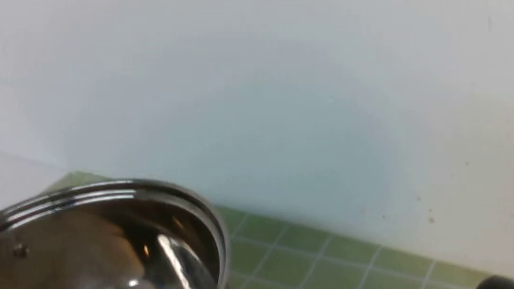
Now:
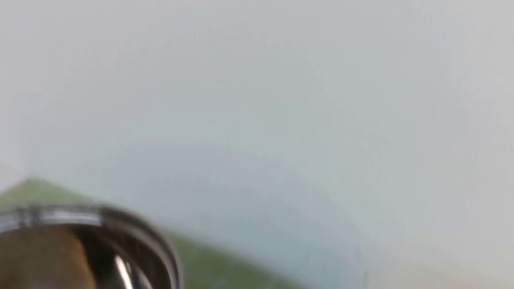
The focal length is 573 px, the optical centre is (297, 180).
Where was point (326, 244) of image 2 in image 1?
[380, 189]
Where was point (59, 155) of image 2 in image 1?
[91, 139]
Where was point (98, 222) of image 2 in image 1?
[131, 196]
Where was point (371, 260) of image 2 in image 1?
[432, 199]
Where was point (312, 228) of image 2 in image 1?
[362, 173]
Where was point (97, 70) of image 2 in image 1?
[110, 40]
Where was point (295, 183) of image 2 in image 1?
[336, 127]
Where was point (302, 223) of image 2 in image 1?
[351, 170]
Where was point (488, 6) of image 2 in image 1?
out of view
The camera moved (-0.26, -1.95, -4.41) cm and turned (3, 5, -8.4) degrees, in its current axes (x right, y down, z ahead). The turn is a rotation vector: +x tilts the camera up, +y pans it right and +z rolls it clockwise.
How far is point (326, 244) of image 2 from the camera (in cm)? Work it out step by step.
In image 1: (380, 189)
Lens distortion: small
With the camera's turn undone = (380, 189) rotated by (-3, -5, 8.4) degrees = (325, 227)
Parallax in y = 227 - 244 = -17 px
Pixels from centre = 227 - 180 = 47 px
Depth = (focal length × move down - pixels from centre × move ahead) / parallax = (573 × (-1.95) - 47 × (-4.41)) / (-17) = (-1117.35 - (-207.27)) / (-17) = -910.08 / (-17) = 53.5 cm
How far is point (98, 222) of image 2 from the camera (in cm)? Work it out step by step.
In image 1: (131, 196)
Lens distortion: small
With the camera's turn undone = (131, 196) rotated by (-3, -5, 8.4) degrees = (72, 198)
Parallax in x = 72 - 98 = -26 px
Pixels from centre = 72 - 297 = -225 px
Depth = (focal length × move right - pixels from centre × move ahead) / parallax = (573 × (-0.26) - (-225) × (-4.41)) / (-26) = (-148.98 - 992.25) / (-26) = -1141.23 / (-26) = 43.9 cm
